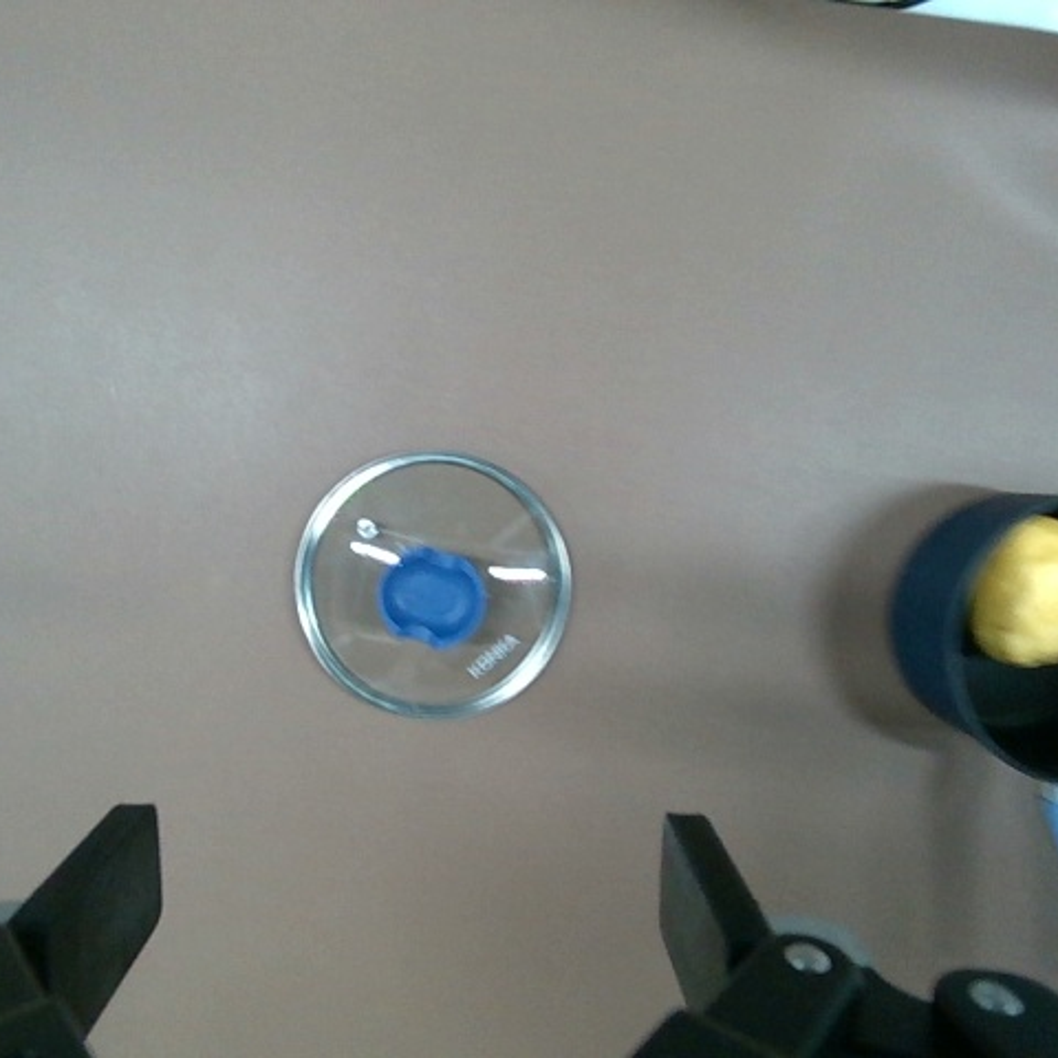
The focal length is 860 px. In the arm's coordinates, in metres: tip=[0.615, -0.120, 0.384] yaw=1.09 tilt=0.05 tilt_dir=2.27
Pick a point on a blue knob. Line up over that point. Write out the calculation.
Blue knob: at (430, 589)
Going straight down, the gripper lands at: (437, 626)
Offset right in the image ≈ -0.003 m
Offset up in the image ≈ 0.021 m
Image right, in the arm's axes = (cos(yaw), sin(yaw)) = (cos(1.09), sin(1.09)) = (0.462, 0.887)
Image up, in the arm's axes = (-sin(yaw), cos(yaw)) = (-0.887, 0.462)
Move = offset right * image right + offset up * image up = -0.003 * (0.462, 0.887) + 0.021 * (-0.887, 0.462) = (-0.020, 0.007) m
Goal = tip + move = (0.615, -0.120) + (-0.020, 0.007) = (0.595, -0.113) m
Length of the move = sqrt((-0.020)^2 + 0.007^2) = 0.021 m
Lined up before moving (within 0.02 m)? 0.021 >= 0.02, so no
